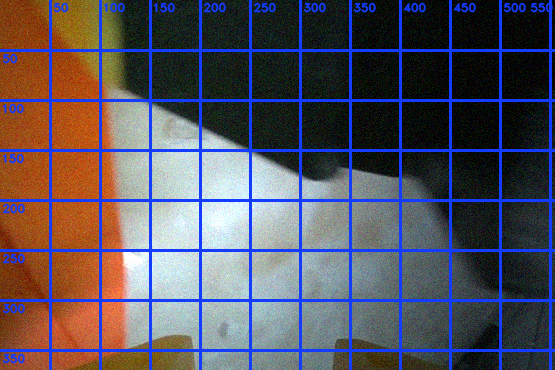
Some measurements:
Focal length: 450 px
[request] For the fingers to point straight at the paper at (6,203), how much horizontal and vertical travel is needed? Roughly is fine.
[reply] Go 0.05 m left and 0.03 m up.
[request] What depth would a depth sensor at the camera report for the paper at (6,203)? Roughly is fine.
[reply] Roughly 0.09 m from the viewpoint.
